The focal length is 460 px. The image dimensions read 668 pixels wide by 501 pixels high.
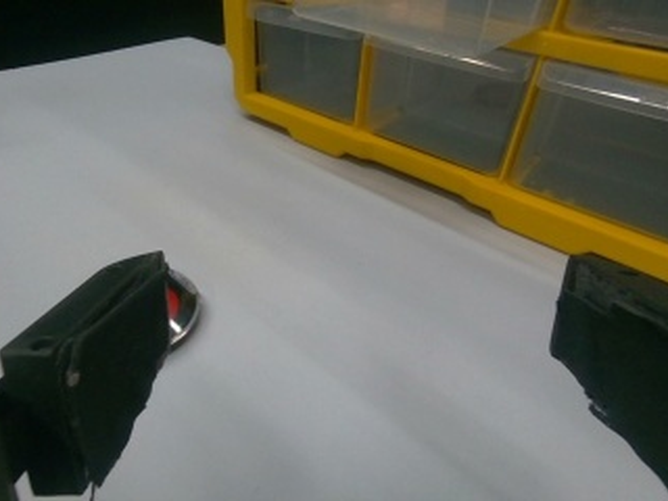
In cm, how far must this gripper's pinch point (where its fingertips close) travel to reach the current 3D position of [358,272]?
15.2

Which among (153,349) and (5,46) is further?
(5,46)

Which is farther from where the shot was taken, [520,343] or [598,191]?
[598,191]

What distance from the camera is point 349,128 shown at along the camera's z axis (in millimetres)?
370

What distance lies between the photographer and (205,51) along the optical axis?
2.004 ft

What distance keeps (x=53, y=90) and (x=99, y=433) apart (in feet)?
1.657

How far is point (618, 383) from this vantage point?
2.83 inches

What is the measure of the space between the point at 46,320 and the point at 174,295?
0.541 feet

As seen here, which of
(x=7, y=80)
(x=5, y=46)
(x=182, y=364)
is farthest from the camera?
(x=5, y=46)

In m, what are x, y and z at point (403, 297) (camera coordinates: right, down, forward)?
(0.038, 0.026, 0.251)

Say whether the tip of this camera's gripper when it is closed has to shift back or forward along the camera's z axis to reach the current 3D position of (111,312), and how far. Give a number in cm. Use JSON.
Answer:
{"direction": "back", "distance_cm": 4.1}

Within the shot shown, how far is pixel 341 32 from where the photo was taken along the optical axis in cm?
32.4

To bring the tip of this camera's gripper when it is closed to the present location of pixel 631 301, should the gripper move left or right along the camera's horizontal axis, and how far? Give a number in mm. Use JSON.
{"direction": "right", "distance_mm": 40}

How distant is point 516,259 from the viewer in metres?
0.286

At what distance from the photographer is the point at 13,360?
59 millimetres

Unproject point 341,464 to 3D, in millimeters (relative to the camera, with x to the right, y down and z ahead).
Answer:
(3, 82, 173)

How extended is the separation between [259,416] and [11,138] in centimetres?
34.1

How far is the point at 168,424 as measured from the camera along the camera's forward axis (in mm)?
179

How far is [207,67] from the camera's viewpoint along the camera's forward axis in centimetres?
55.1

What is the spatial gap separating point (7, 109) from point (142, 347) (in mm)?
458

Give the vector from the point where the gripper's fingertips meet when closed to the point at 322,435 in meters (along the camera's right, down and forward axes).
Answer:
(-0.009, 0.068, 0.069)

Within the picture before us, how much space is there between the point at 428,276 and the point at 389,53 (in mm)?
164

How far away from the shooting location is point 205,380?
7.77 inches

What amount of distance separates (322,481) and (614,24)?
0.260 metres

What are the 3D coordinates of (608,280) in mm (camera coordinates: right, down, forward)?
(43, 5, 72)

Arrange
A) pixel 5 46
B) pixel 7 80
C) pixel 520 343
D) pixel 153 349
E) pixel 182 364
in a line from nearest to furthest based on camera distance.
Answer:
pixel 153 349
pixel 182 364
pixel 520 343
pixel 7 80
pixel 5 46

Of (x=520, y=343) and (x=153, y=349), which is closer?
(x=153, y=349)
